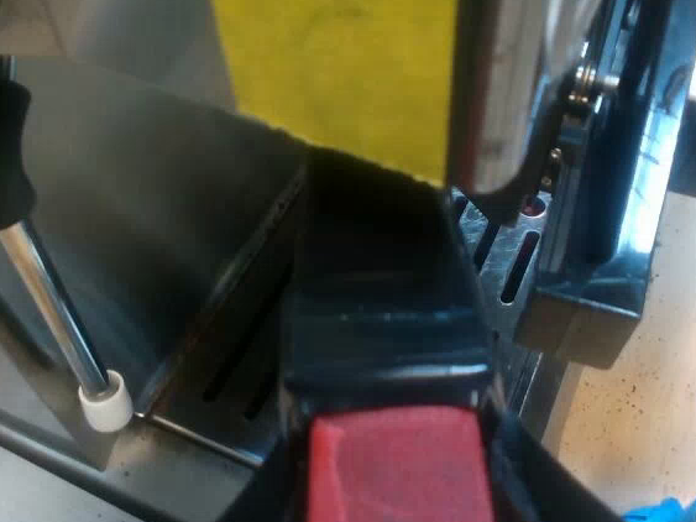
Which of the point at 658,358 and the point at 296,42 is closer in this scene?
the point at 296,42

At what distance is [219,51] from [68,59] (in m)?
0.023

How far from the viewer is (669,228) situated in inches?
14.47

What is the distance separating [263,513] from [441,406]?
0.093 ft

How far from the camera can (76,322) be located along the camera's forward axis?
0.631ft

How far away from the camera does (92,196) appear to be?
195 mm

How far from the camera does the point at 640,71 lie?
6.38 inches

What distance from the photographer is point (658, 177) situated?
147mm

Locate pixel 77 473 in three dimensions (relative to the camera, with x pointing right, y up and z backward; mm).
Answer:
(-88, -69, -245)

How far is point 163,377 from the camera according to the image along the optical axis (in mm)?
260

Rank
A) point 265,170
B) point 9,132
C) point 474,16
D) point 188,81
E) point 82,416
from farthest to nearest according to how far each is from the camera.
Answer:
point 265,170
point 82,416
point 9,132
point 188,81
point 474,16

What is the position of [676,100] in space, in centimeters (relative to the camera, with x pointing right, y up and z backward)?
(6.7, 3.3, -15.4)

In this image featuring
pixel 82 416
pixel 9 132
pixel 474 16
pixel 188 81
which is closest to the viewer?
pixel 474 16

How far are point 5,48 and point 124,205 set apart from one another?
117 mm

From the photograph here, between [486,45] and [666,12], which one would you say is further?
[666,12]

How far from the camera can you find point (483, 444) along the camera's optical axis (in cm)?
9.6

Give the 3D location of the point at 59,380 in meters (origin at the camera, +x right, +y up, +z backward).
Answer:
(-0.081, -0.034, -0.212)

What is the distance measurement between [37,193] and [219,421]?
0.350ft

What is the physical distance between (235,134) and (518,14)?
0.683 feet

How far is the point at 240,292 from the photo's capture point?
0.925 ft

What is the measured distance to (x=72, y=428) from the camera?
0.226m

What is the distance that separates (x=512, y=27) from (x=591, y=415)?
0.267 m

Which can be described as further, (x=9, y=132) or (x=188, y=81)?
(x=9, y=132)
